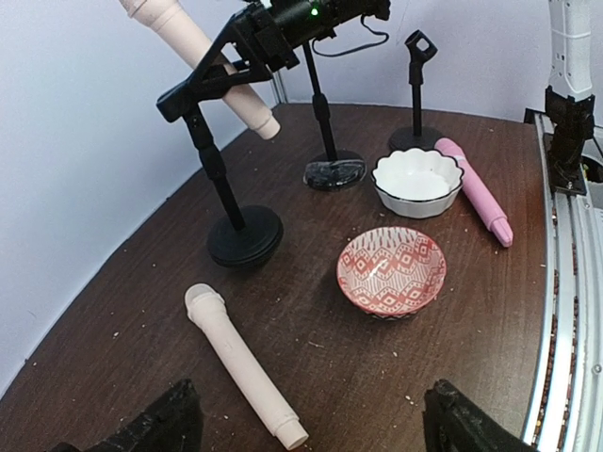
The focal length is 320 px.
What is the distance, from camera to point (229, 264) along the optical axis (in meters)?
0.391

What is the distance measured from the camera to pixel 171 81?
614 millimetres

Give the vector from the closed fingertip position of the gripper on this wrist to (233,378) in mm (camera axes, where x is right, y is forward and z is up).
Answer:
(-82, 213, -98)

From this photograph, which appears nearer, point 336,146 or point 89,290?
point 89,290

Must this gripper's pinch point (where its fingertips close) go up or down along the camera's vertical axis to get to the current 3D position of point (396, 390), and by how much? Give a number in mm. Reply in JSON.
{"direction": "down", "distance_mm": 102}

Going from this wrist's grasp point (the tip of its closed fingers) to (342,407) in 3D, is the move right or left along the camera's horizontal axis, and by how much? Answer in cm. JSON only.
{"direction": "right", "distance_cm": 3.2}

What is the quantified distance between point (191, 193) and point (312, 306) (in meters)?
0.399

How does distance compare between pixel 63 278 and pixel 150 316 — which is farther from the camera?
pixel 63 278

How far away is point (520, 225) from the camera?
38.8 cm

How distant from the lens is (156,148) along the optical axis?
0.630 metres

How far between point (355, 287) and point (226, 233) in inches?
7.49

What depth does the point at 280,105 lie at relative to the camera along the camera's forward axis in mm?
879

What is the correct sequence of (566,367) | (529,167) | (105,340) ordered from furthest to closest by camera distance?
(529,167) → (105,340) → (566,367)

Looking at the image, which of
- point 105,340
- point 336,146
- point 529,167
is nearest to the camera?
point 105,340

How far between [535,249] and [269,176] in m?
0.478

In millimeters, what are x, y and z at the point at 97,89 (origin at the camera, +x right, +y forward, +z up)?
(-408, 474, 279)

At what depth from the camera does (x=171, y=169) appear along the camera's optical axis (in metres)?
0.677

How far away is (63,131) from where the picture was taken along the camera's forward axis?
440 millimetres

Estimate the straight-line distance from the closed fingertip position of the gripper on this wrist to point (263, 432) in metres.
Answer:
0.244

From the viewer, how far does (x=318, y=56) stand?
79.5cm

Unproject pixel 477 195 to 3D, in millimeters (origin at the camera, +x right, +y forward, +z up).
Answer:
(239, 409, 57)

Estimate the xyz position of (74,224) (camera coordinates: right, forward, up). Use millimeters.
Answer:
(-454, 499, 20)

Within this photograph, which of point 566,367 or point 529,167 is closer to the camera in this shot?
point 566,367

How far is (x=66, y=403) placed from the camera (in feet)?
1.089

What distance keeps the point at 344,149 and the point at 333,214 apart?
19.5 centimetres

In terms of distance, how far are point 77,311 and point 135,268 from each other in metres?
0.144

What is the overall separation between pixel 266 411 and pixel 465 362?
0.208 metres
